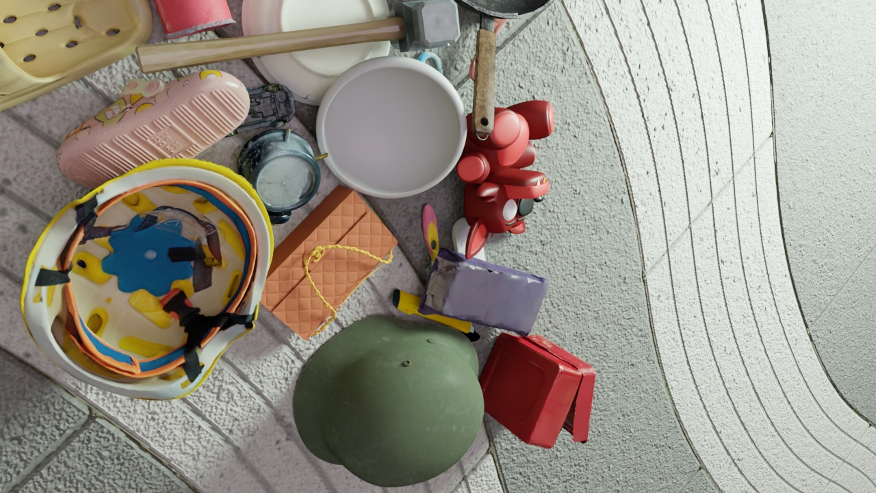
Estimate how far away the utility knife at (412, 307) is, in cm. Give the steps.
Opposite edges: (391, 298), (473, 327)
Actual span across the view ≈ 12.4 cm
Span in pixels = sqrt((473 - 391)^2 + (327 - 298)^2) = 87 px
Focal length ≈ 630 px
Distance from the camera = focal length * actual span / span in pixels = 630 * 12.4 / 87 = 89.8 cm
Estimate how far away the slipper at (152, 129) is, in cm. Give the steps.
Opposite edges: (56, 154), (249, 97)
Actual span across the view ≈ 20.5 cm
Span in pixels = sqrt((249 - 56)^2 + (154 - 97)^2) = 201 px
Distance from the camera = focal length * actual span / span in pixels = 630 * 20.5 / 201 = 64.3 cm
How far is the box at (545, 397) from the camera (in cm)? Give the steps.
Opposite edges: (479, 381), (595, 381)
Actual span across the view ≈ 17.2 cm
Span in pixels = 595 - 479 = 116 px
Distance from the camera = focal length * actual span / span in pixels = 630 * 17.2 / 116 = 93.4 cm
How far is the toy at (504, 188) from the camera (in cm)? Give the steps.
Opposite edges: (548, 102), (467, 257)
Actual span across the view ≈ 23.6 cm
Span in pixels = sqrt((548 - 467)^2 + (257 - 102)^2) = 175 px
Distance from the camera = focal length * actual span / span in pixels = 630 * 23.6 / 175 = 85.0 cm
